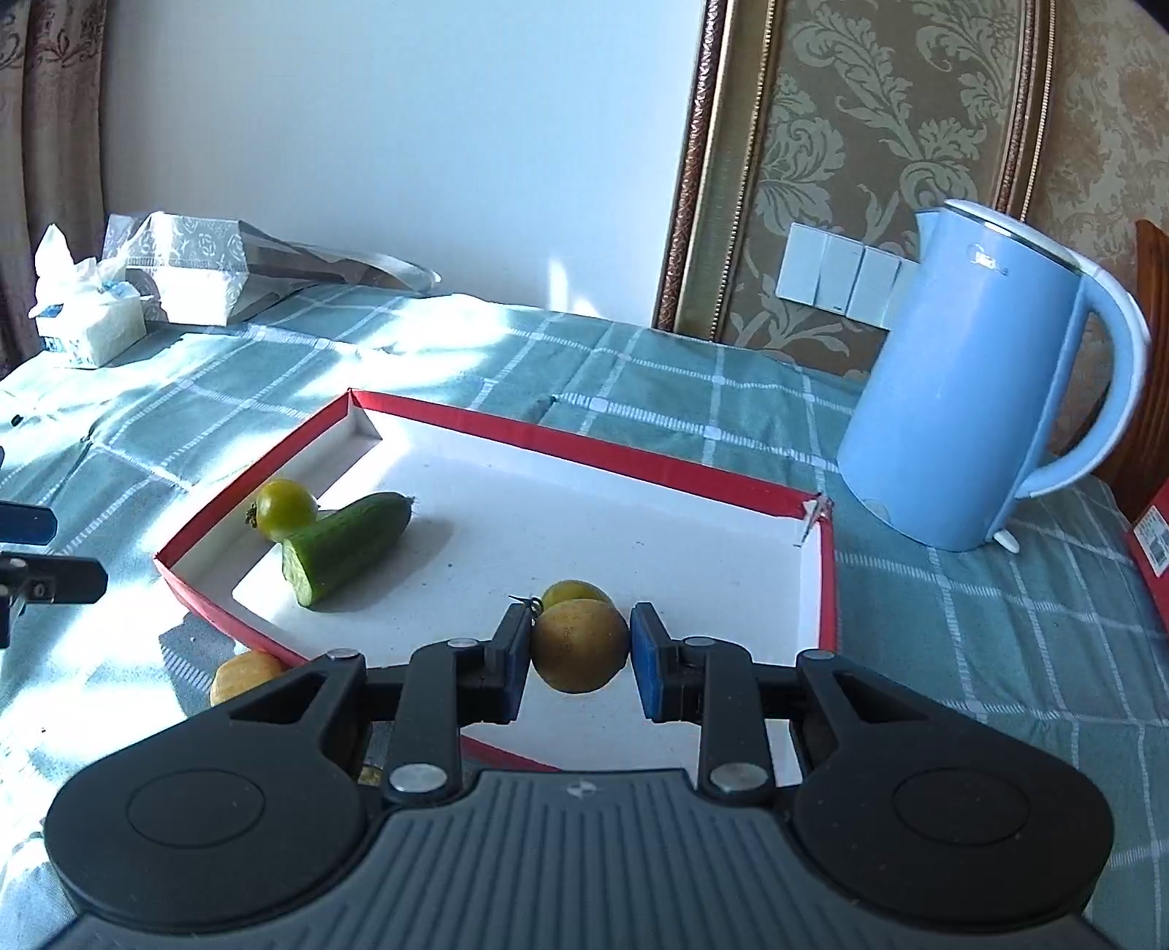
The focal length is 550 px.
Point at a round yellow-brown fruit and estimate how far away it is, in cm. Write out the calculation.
Location: (578, 638)
Endpoints: (580, 598), (580, 693)
Apparent size = 693 − 598 = 95 px
Physical size ≈ 2.3 cm
Depth = focal length × physical size / apparent size = 550 × 2.3 / 95 = 13.3 cm
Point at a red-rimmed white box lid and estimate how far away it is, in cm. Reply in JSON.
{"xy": [517, 506], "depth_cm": 31.4}
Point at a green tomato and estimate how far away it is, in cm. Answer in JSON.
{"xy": [286, 506], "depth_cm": 26.0}
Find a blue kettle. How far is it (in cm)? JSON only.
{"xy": [947, 433], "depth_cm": 30.5}
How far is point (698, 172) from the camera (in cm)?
49.9
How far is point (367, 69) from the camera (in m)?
0.56
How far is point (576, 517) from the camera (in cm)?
31.0
